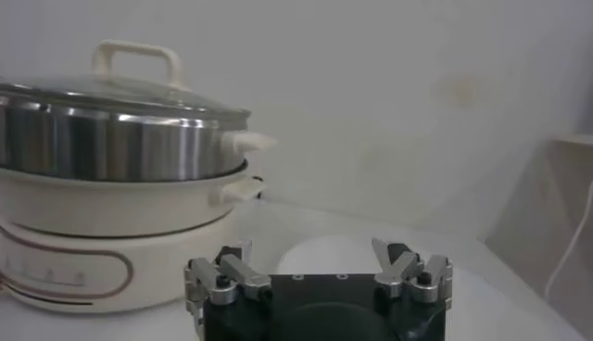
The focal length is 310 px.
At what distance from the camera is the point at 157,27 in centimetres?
72.0

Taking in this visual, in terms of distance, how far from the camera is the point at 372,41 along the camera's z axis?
67.0 centimetres

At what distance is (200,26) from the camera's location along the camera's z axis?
2.322 feet

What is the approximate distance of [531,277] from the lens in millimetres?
620

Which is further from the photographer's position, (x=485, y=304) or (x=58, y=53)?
(x=58, y=53)

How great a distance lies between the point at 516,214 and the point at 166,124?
75.8 cm

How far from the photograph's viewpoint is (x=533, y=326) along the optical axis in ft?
1.298

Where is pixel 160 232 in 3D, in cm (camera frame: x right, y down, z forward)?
(-14.2, 5.7, 31.2)

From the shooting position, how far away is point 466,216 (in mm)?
708

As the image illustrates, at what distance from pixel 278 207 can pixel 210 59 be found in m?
0.384

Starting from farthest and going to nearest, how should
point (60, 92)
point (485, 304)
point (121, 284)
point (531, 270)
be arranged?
point (531, 270) > point (485, 304) > point (121, 284) > point (60, 92)

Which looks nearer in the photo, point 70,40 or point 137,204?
point 137,204

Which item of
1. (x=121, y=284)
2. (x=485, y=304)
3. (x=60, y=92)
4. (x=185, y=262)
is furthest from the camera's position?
(x=485, y=304)

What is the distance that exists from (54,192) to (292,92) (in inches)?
21.02

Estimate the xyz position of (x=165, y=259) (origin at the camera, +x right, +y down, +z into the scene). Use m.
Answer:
(-0.140, 0.088, 0.320)

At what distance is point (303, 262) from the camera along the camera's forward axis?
17.78 inches

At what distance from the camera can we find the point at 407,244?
0.612m

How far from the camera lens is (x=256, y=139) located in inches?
14.28

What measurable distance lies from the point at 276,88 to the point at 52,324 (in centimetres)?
57.8

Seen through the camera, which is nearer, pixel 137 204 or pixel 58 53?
pixel 137 204

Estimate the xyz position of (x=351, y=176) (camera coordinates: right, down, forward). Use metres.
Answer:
(0.125, 0.001, 0.724)

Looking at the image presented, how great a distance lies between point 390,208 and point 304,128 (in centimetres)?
27.8

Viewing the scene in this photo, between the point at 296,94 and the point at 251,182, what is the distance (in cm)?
38.2
